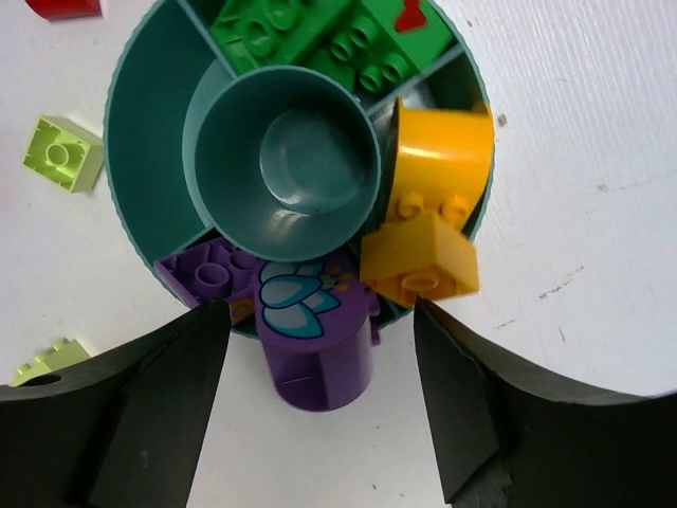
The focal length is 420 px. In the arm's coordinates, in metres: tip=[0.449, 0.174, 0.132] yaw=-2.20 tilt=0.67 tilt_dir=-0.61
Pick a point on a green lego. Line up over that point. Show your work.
Green lego: pixel (65, 153)
Spot straight below the gripper: (321, 306)
Offset right in the image ≈ -0.154 m
Offset up in the image ≈ 0.056 m
Image right, in the arm's axes = (cos(yaw), sin(yaw)) = (cos(-2.20), sin(-2.20)) = (-0.589, -0.808)
Image up, in the arm's axes = (-sin(yaw), cos(yaw)) = (0.808, -0.589)
Move = offset right * image right + offset up * image up = -0.154 * (-0.589, -0.808) + 0.056 * (0.808, -0.589) = (0.136, 0.091) m
Goal = tip + move = (0.449, 0.174) + (0.136, 0.091) = (0.585, 0.265) m
Length of the move = sqrt(0.136^2 + 0.091^2) = 0.164 m
Lined up to begin with (within 0.02 m)? 0.164 >= 0.02, so no
